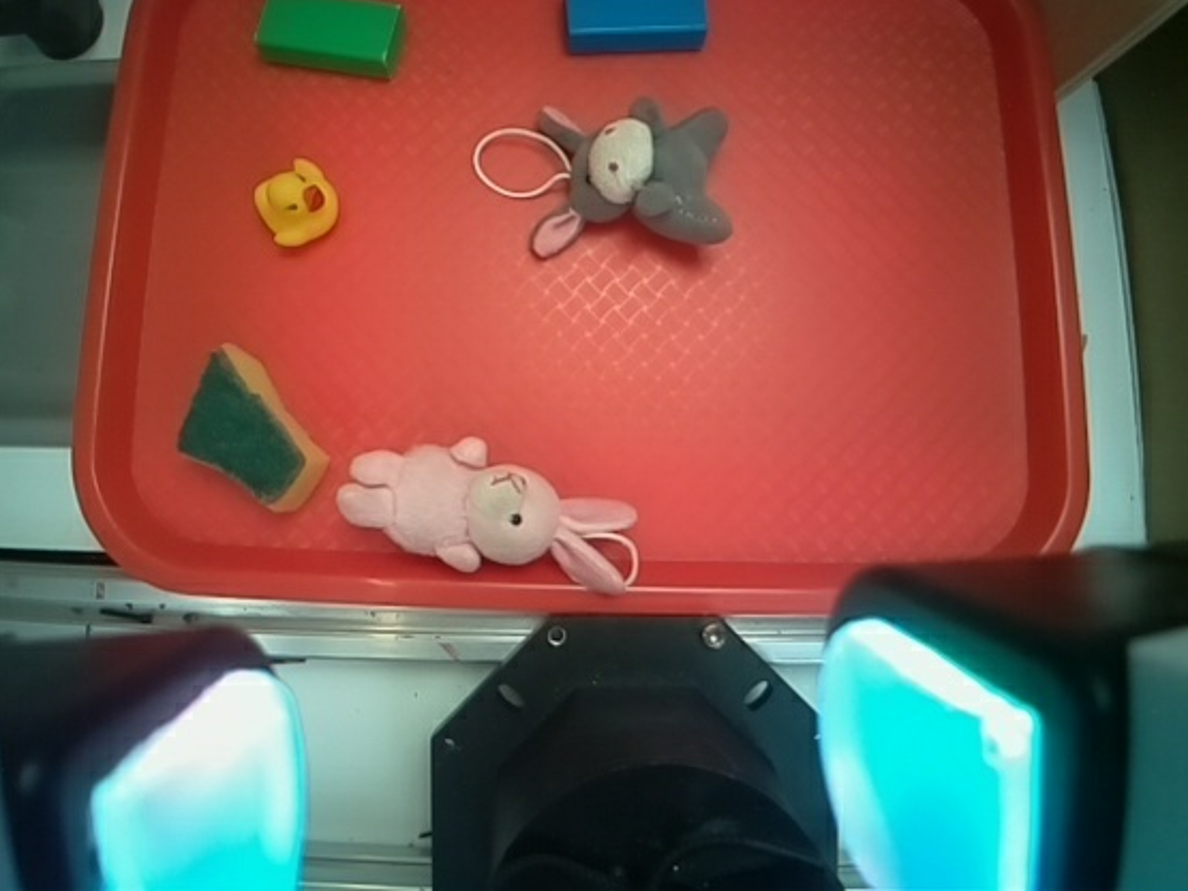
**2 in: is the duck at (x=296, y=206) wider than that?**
No.

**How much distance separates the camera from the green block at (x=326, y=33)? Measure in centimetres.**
About 29.9 cm.

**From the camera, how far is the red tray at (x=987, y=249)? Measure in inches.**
About 11.8 in.

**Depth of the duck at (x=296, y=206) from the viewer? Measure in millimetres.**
About 284 mm.

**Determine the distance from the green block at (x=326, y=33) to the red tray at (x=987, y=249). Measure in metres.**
About 0.303 m.

